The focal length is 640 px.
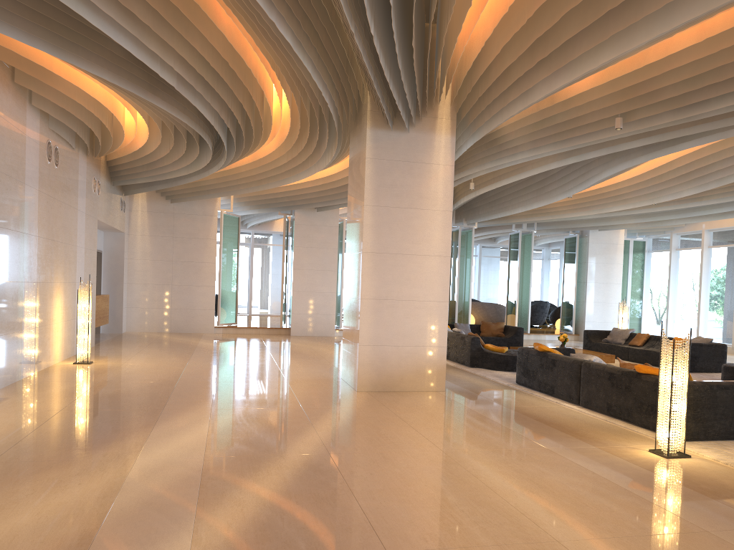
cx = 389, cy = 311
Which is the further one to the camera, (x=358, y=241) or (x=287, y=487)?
(x=358, y=241)

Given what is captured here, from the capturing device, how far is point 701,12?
4.69m

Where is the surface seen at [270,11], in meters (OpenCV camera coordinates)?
(-0.94, -2.38, 5.04)

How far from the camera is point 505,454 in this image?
18.0ft

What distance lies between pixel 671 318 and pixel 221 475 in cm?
1842

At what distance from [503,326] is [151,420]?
37.1ft

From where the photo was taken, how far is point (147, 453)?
507 centimetres

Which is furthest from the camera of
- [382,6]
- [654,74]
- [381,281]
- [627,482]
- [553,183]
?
[553,183]

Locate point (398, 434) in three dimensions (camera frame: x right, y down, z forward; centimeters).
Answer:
(9, 118, 610)

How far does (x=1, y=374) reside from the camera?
7.71 m

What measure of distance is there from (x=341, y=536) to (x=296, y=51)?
4298mm

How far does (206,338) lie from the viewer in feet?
52.3

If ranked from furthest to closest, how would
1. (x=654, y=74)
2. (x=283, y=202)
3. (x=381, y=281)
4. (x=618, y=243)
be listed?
(x=618, y=243), (x=283, y=202), (x=381, y=281), (x=654, y=74)

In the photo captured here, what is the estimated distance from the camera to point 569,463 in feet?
17.3

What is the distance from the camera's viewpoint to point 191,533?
3.49m

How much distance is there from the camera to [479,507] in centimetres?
410

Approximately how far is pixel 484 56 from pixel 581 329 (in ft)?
47.9

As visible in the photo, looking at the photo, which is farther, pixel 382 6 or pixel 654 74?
pixel 654 74

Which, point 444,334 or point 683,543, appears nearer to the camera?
point 683,543

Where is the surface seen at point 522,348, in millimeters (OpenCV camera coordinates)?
(2015, 556, 9619)

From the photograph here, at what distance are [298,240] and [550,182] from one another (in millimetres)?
7315

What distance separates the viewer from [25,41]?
5.81 meters

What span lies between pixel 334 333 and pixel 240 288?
8.17 m
